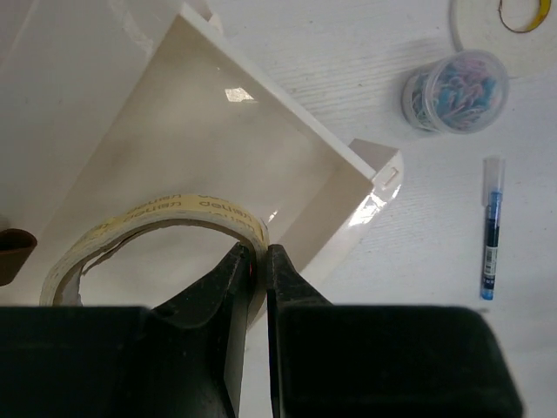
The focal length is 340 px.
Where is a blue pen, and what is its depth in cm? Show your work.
Position in the image: (493, 165)
Opposite edges: (490, 300), (494, 157)
Size in pixels = sqrt((494 - 490)**2 + (300 - 157)**2) = 143 px
Real size ~ 14.2 cm
Distance from the camera = focal length * real size / size in pixels = 340 * 14.2 / 143 = 33.8 cm
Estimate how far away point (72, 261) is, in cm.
14.3
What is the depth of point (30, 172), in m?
0.118
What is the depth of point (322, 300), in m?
0.085
